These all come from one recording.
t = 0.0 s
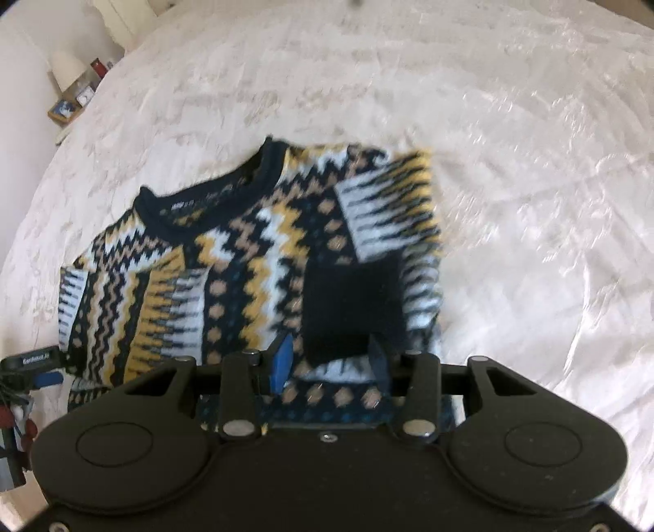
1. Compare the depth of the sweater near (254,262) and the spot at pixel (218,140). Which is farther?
the spot at pixel (218,140)
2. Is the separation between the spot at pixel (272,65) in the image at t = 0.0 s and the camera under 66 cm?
yes
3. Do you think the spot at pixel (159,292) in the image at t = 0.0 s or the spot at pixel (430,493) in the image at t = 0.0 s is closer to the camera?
the spot at pixel (430,493) in the image at t = 0.0 s
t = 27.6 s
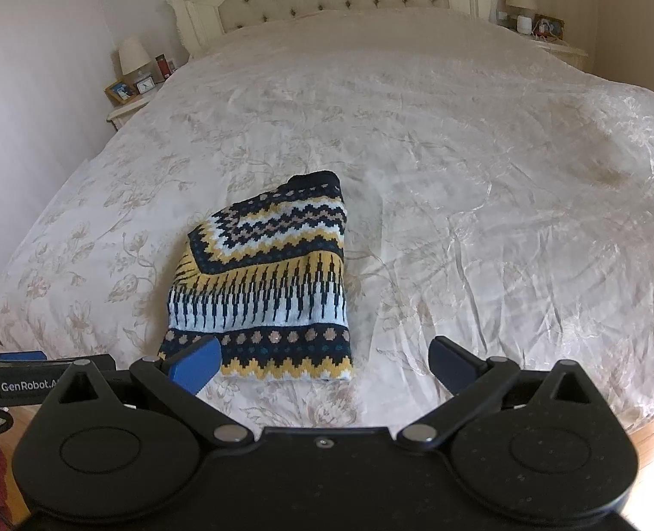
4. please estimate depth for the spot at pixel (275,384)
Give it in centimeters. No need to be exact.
29 cm
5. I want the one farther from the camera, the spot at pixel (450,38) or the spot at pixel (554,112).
the spot at pixel (450,38)
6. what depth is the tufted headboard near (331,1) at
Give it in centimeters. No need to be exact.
114 cm
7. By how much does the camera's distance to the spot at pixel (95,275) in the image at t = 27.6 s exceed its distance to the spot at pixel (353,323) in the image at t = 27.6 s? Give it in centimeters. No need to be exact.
13 cm
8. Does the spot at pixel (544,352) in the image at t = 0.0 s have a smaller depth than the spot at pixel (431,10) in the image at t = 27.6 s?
yes
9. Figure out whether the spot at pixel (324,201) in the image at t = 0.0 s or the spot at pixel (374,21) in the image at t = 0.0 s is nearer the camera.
the spot at pixel (324,201) in the image at t = 0.0 s
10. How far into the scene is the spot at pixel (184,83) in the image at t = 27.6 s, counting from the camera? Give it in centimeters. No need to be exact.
105 cm
